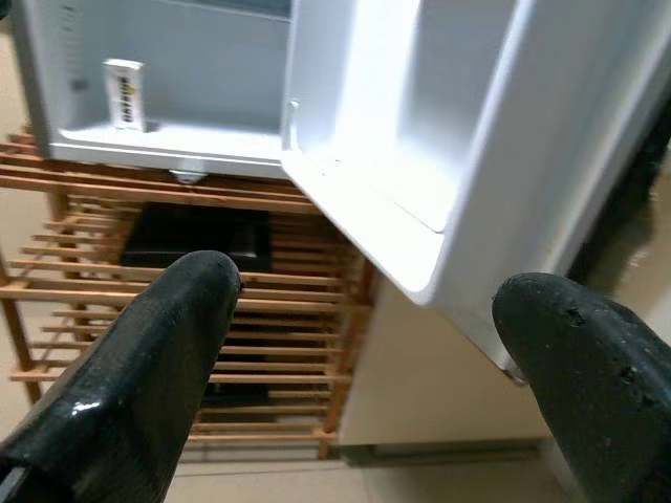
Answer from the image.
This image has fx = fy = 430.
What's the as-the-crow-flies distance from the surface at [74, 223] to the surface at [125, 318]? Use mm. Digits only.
862
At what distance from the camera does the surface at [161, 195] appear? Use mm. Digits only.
547
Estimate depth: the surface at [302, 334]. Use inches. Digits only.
32
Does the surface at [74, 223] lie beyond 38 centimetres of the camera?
yes
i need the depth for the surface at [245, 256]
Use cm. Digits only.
72
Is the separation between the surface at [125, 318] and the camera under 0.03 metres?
no
